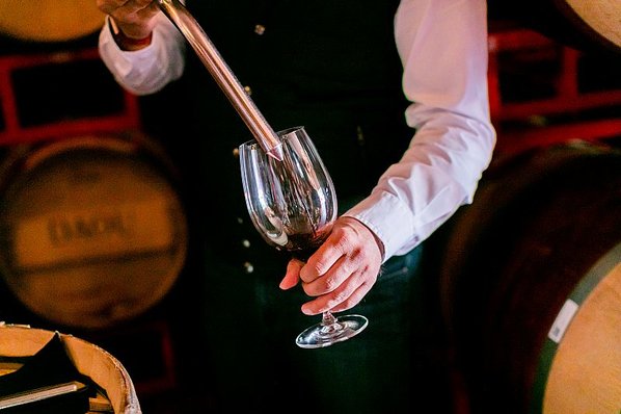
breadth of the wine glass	8.1 cm
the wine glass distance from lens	111.4 cm
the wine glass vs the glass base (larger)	the wine glass
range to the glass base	117.3 cm
